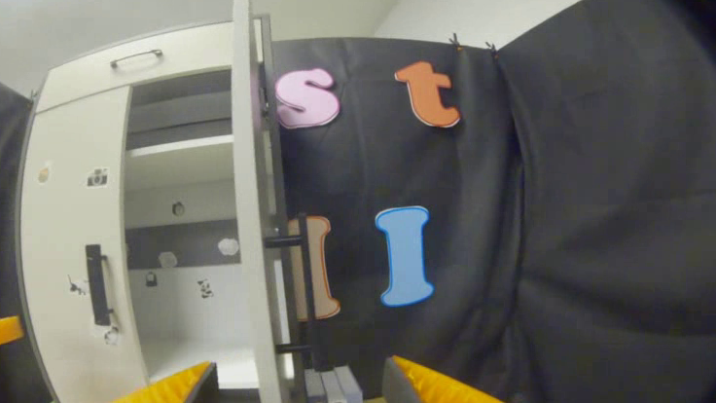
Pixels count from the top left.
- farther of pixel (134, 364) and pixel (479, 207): Pixel (479, 207).
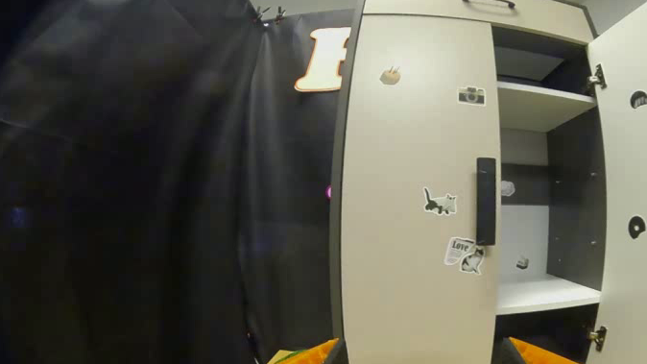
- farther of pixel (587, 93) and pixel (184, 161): Pixel (184, 161).
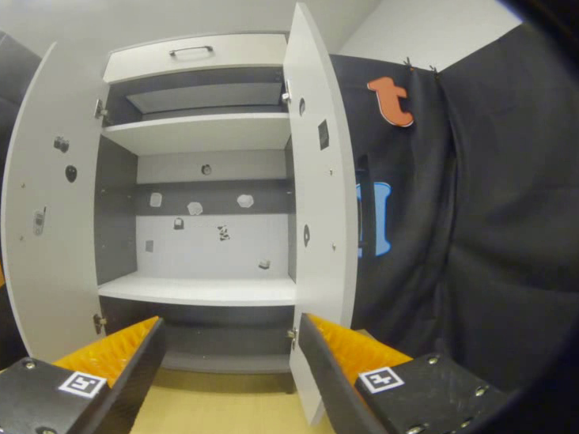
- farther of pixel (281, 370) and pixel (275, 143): Pixel (275, 143).
